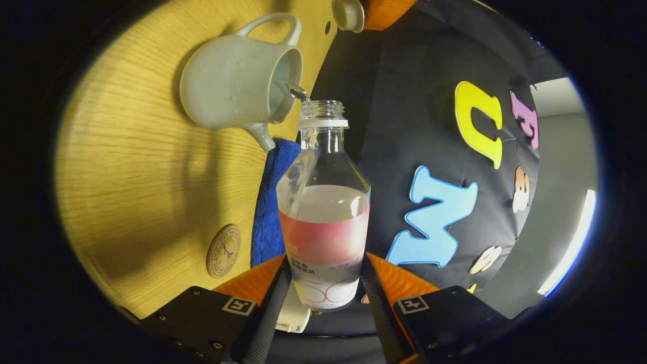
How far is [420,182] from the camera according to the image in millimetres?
478

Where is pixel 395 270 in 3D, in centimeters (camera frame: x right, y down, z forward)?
(4.9, 6.9, 10.3)

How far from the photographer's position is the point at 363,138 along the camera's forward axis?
0.478m

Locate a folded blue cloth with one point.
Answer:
(269, 208)

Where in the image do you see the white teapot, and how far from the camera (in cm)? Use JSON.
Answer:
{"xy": [232, 83], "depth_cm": 7.1}

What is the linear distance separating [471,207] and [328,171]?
66.8 cm

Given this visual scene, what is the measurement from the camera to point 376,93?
1.535 ft

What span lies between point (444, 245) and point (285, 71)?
0.700 m

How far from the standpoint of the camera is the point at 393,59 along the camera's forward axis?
415 millimetres

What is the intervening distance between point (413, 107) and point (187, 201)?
23.39 inches

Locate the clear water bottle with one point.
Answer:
(323, 208)

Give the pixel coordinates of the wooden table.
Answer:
(130, 168)

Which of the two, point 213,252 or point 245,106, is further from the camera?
point 213,252

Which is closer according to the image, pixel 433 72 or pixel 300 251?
pixel 300 251

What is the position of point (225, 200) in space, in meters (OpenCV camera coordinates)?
(-0.122, 0.027, 0.200)

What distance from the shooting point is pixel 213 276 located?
0.174 metres

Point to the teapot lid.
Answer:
(348,12)

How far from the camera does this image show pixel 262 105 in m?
0.081

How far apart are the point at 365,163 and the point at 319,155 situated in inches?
16.00

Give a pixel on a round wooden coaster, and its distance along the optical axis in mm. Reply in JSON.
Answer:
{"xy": [223, 250], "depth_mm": 194}

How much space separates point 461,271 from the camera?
515 millimetres

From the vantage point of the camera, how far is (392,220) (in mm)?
494

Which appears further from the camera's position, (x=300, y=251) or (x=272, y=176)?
(x=272, y=176)
